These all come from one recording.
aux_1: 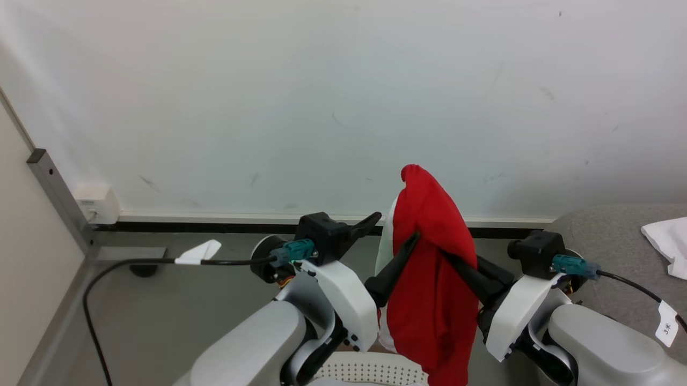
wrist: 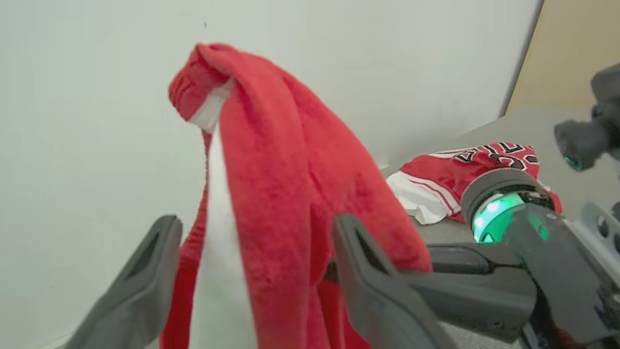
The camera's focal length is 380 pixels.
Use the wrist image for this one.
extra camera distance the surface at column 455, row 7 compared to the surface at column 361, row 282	1.081 m
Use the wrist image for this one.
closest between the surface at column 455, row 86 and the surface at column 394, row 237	The surface at column 394, row 237
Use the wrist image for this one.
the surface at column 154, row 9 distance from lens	0.556 m
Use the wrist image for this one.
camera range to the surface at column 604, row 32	1.286 m
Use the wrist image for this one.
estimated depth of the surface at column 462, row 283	0.169 m
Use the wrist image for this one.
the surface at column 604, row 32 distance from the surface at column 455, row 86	0.446 m
